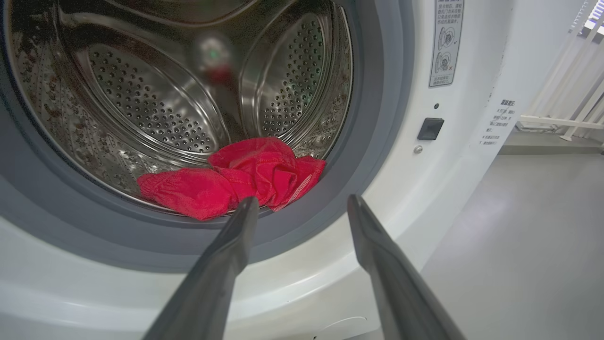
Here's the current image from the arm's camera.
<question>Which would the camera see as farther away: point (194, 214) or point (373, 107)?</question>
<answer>point (194, 214)</answer>
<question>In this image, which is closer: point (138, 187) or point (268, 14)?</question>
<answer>point (138, 187)</answer>
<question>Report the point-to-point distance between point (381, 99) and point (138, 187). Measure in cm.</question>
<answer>30 centimetres</answer>
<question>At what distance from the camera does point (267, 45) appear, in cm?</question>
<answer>45 centimetres</answer>
